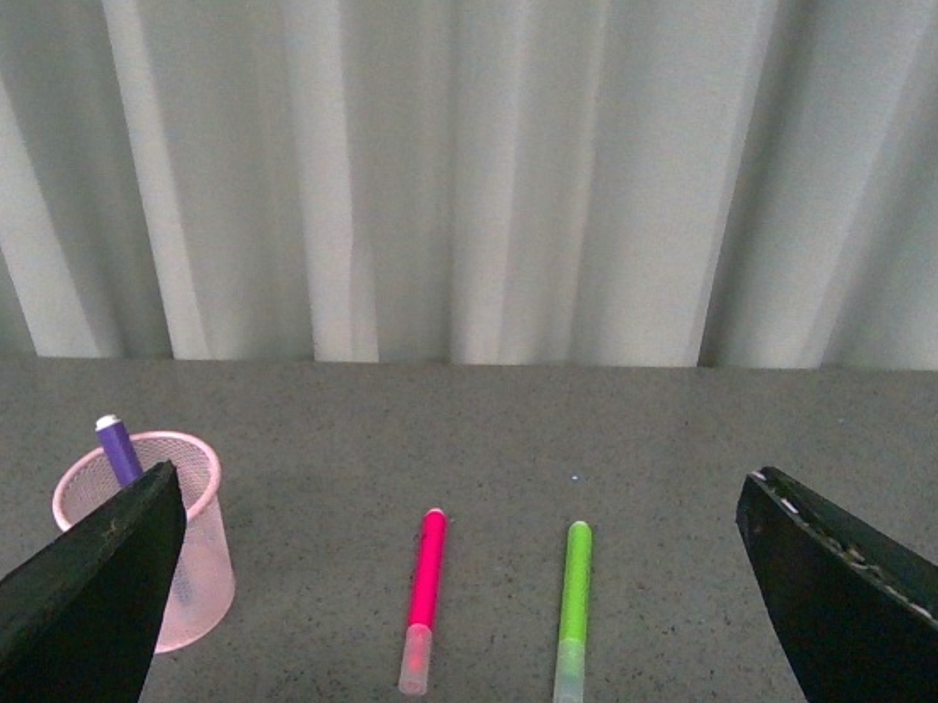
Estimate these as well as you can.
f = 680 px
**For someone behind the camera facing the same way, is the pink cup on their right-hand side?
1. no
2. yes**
1

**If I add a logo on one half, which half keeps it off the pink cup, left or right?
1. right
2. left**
1

